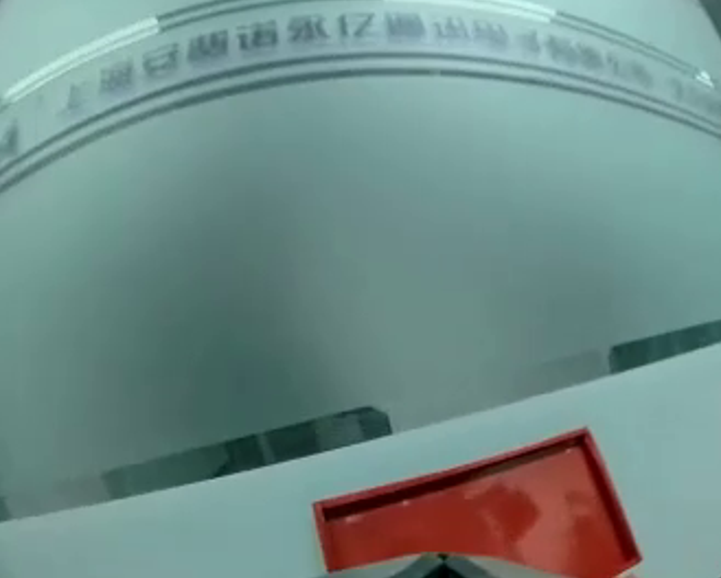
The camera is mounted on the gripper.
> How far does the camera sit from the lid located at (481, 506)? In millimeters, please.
298 millimeters
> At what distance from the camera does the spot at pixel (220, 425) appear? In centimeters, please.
32.4 centimeters
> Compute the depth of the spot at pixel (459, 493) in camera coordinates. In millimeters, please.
308 millimeters
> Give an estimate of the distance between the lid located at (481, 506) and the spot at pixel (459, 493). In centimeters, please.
3.1 centimeters
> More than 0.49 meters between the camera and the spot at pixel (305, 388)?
No
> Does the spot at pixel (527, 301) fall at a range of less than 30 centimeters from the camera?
No
